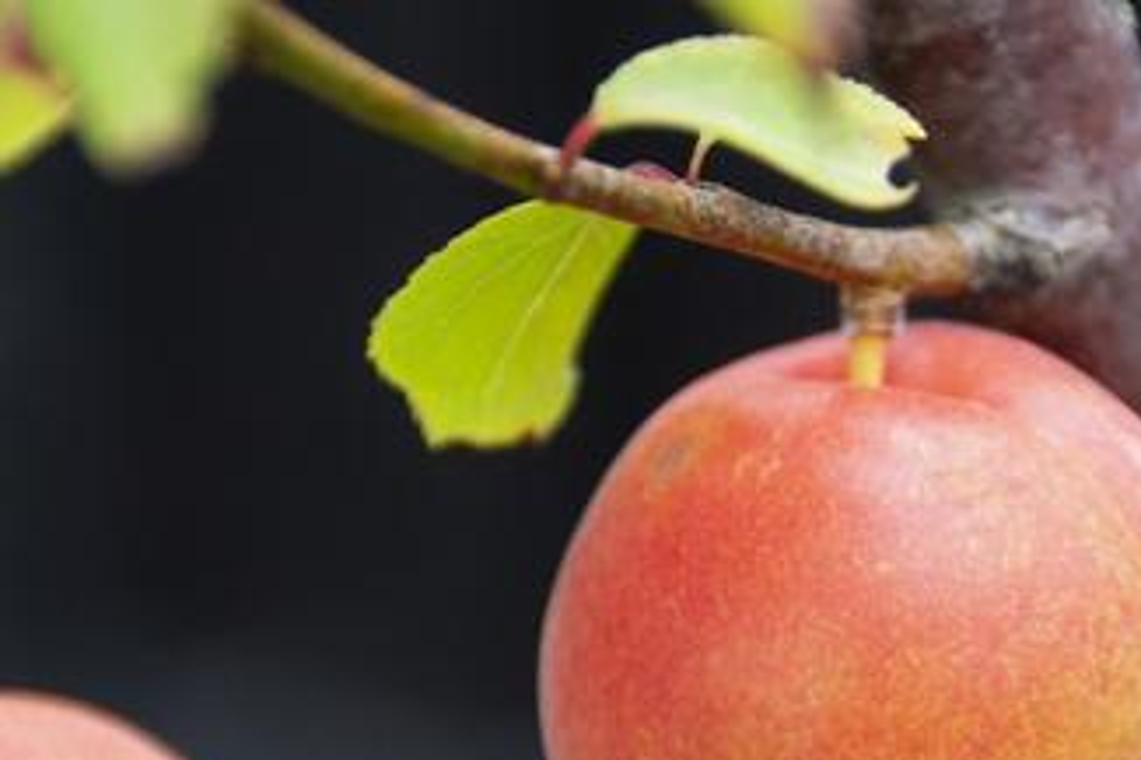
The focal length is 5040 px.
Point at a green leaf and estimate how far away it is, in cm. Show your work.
Pixel: (768, 113)
Endpoints: (610, 75), (904, 155)
Size in the image = sqrt((904 - 610)**2 + (155 - 75)**2) = 305 px
Actual size ~ 1.9 cm
Distance from the camera = focal length * actual size / size in the image = 5040 * 1.9 / 305 = 31.4 cm
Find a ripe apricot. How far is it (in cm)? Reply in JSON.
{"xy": [904, 681], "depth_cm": 33.5}
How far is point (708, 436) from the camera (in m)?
0.349
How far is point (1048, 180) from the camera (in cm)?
36.3
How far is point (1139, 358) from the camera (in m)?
0.373
